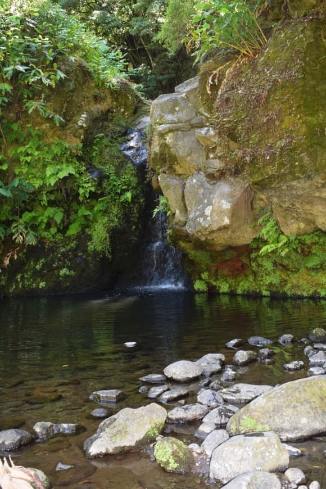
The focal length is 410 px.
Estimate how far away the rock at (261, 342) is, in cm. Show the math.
Edge pixels: (247, 339), (272, 343)
Real span: about 32.5 cm
Apparent span = sqrt((272 - 247)^2 + (343 - 339)^2) = 25 px
Depth = focal length * real span / apparent span = 410 * 32.5 / 25 = 533.0 cm
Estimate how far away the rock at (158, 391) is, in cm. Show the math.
Edge pixels: (148, 396), (165, 384)
Real span: about 19.5 cm
Apparent span = sqrt((165 - 148)^2 + (396 - 384)^2) = 21 px
Depth = focal length * real span / apparent span = 410 * 19.5 / 21 = 380.7 cm
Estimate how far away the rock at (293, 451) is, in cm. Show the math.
Edge pixels: (282, 445), (302, 453)
Real span: about 13.5 cm
Apparent span = sqrt((302 - 282)^2 + (453 - 445)^2) = 22 px
Depth = focal length * real span / apparent span = 410 * 13.5 / 22 = 251.6 cm
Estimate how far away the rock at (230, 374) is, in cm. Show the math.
Edge pixels: (221, 375), (238, 375)
Real span: about 17.2 cm
Apparent span = 238 - 221 = 17 px
Depth = focal length * real span / apparent span = 410 * 17.2 / 17 = 414.8 cm
